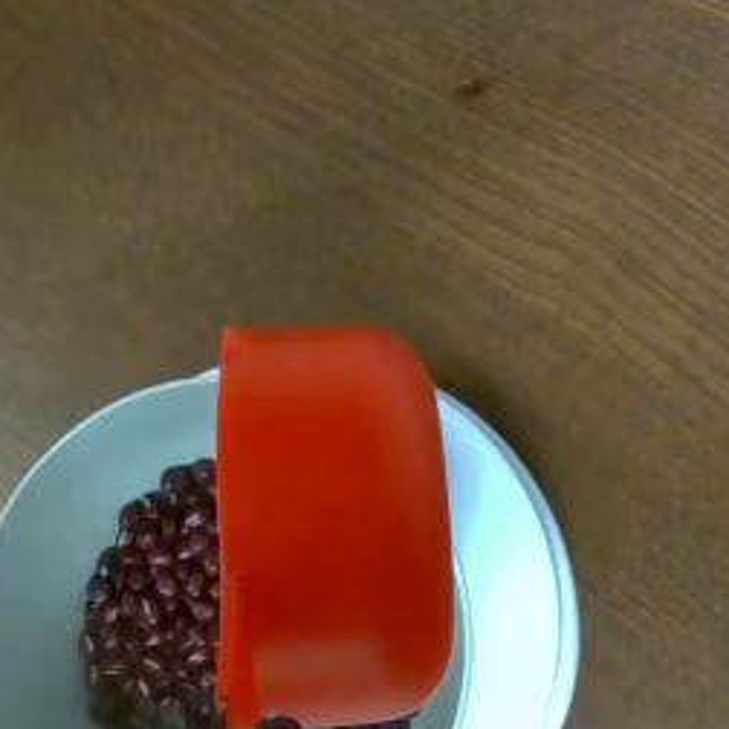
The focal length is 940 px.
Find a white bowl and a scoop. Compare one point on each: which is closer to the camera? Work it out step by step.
White bowl: pixel (146, 435), depth ≈ 24.3 cm
Scoop: pixel (339, 594), depth ≈ 11.1 cm
Depths: 11.1 < 24.3
Closer: scoop
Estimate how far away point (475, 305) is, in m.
0.299
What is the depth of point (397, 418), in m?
0.118
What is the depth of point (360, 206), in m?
0.318
